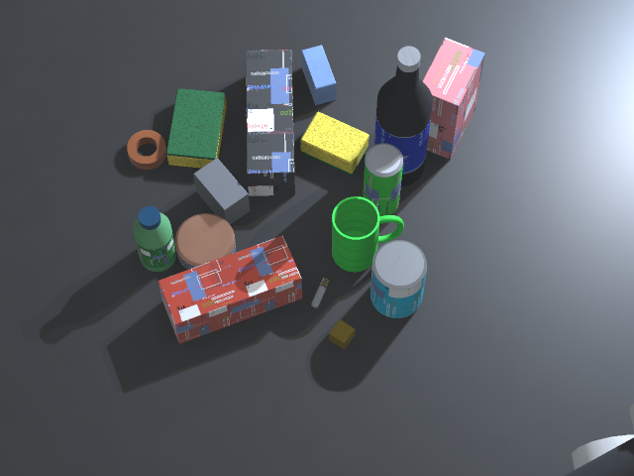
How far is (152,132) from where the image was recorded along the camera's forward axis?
7.768ft

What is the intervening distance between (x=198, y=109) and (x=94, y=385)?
43.8cm

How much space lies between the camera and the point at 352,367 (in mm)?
2231

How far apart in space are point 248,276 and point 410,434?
0.310 metres

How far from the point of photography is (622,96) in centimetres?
241.3

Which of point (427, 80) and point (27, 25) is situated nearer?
point (427, 80)

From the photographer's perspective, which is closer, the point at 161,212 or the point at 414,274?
the point at 414,274

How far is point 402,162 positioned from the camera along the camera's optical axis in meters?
2.220

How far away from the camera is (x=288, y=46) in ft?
8.045

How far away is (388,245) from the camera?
2.189 meters

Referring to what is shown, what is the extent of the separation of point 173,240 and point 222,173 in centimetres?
12.1

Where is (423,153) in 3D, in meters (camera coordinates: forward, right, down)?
(2.290, 0.152, -0.121)

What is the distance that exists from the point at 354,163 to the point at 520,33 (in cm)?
35.4

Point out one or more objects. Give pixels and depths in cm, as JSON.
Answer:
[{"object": "bottle", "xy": [405, 114], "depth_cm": 217.0}, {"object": "block", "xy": [342, 334], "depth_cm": 222.3}]

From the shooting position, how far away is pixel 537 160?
93.23 inches

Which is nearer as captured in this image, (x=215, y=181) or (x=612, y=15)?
(x=215, y=181)

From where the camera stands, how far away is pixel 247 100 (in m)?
2.329

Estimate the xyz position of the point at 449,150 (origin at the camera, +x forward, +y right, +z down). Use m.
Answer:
(2.345, 0.193, -0.128)
